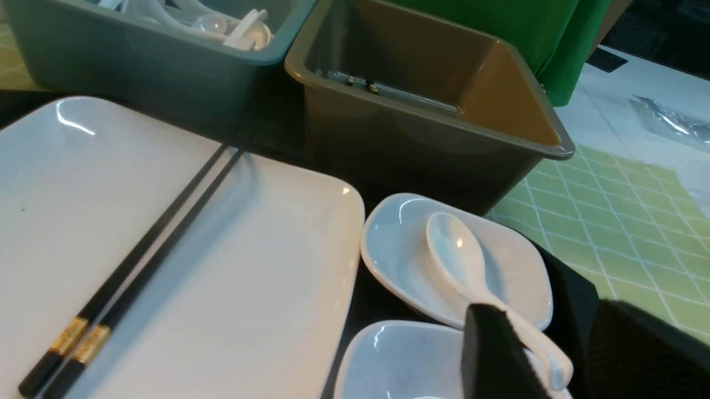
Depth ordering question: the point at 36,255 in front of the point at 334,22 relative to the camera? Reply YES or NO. YES
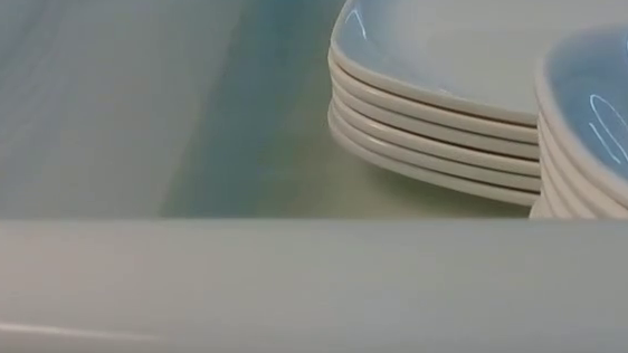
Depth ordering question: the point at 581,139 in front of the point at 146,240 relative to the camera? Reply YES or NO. NO
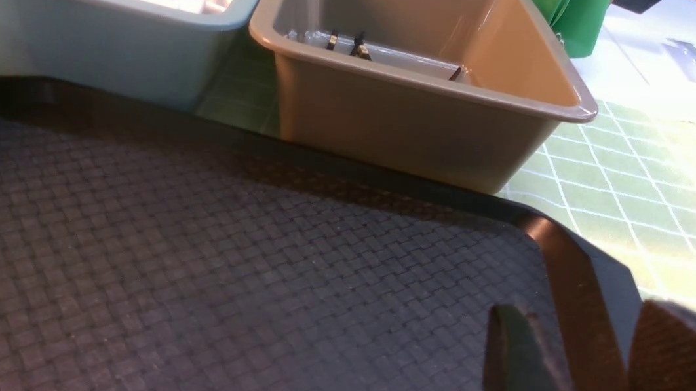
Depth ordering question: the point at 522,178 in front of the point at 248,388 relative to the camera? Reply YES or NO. NO
